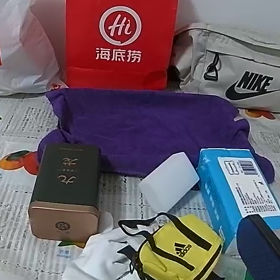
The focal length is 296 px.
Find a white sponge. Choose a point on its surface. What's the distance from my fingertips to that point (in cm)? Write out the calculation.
Where the fingertips would meet: pixel (113, 209), depth ~ 13.1 cm
White sponge: pixel (170, 179), depth ~ 39.5 cm
Forward = object depth - fingertip depth = 39.5 - 13.1 = 26.4 cm
Right of the fingertips ~ 7.6 cm
Down from the fingertips ~ 3.0 cm
Distance = sqrt(forward**2 + right**2 + down**2) = sqrt(26.4**2 + 7.6**2 + 3.0**2) = 27.6 cm
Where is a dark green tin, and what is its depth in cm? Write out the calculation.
Location: (64, 188)
Edge pixels: (32, 190), (98, 195)
Apparent span = sqrt((98 - 32)**2 + (195 - 190)**2) = 66 px
Real span ~ 7.8 cm
Depth = focal length * real span / apparent span = 296 * 7.8 / 66 = 35.0 cm
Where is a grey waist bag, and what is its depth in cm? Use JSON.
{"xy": [243, 69], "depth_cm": 61.2}
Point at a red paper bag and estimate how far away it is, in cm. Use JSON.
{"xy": [121, 28], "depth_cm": 58.3}
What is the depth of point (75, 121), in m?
0.555
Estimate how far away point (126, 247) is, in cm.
31.1
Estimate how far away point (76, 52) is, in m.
0.619
